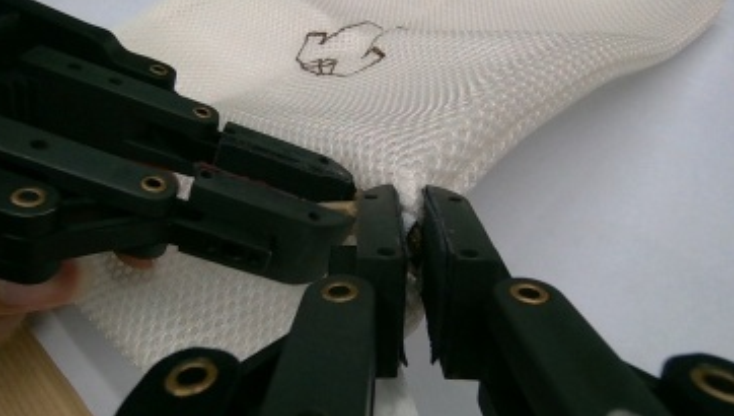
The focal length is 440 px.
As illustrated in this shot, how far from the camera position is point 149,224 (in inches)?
3.26

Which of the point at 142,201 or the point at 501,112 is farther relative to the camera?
the point at 501,112

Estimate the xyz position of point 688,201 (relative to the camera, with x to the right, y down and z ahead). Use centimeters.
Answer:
(13.8, -0.3, 18.7)

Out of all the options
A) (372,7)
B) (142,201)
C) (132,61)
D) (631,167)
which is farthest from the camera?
(372,7)

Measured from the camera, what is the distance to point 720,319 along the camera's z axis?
156mm

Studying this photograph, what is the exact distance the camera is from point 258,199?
0.090m

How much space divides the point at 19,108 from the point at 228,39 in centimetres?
17.2

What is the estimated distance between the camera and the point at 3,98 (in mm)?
114

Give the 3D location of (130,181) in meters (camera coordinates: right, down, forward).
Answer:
(-0.043, -0.005, 0.081)

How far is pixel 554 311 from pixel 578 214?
0.138 metres

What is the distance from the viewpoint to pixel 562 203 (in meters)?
0.189

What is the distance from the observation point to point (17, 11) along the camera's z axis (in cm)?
12.0

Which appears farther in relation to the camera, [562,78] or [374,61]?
[374,61]

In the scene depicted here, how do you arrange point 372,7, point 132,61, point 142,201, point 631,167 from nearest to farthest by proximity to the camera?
point 142,201, point 132,61, point 631,167, point 372,7

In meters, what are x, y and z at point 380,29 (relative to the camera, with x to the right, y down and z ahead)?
(0.008, -0.108, 0.266)

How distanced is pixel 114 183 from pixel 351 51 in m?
0.200

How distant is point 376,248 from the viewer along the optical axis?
0.264 ft

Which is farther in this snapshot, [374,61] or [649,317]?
[374,61]

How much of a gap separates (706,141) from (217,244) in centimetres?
23.0

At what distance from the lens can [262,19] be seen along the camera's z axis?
278 millimetres

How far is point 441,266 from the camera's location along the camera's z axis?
0.080 metres

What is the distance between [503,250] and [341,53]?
0.149 meters

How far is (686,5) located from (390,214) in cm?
27.4
